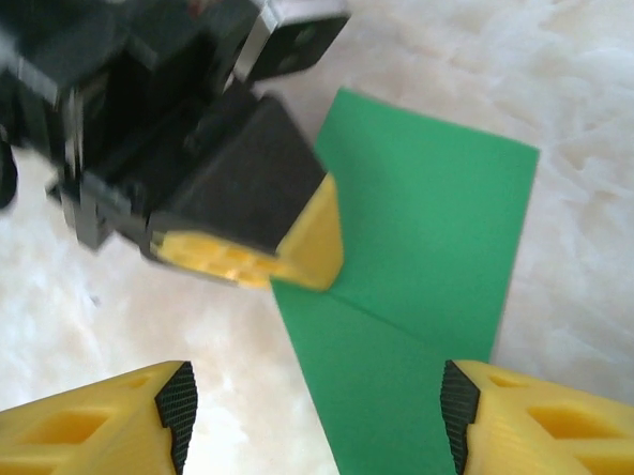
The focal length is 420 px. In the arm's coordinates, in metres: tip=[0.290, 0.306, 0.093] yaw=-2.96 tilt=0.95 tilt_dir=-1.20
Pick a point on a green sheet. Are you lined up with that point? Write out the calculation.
Green sheet: pixel (435, 192)
Spot straight below the gripper: (371, 405)
Offset right in the image ≈ 0.036 m
Offset up in the image ≈ 0.089 m
Image right, in the arm's axes = (cos(yaw), sin(yaw)) = (cos(-2.96), sin(-2.96)) = (-0.984, -0.181)
Image up, in the arm's axes = (-sin(yaw), cos(yaw)) = (0.181, -0.984)
Move = offset right × image right + offset up × image up = 0.036 × (-0.984, -0.181) + 0.089 × (0.181, -0.984) = (-0.019, -0.094) m
Target = tip + move = (0.290, 0.306) + (-0.019, -0.094) = (0.271, 0.212) m
Distance to move = √((-0.019)² + (-0.094)²) = 0.096 m
Lined up (within 0.02 m)? 0.096 ≥ 0.02, so no
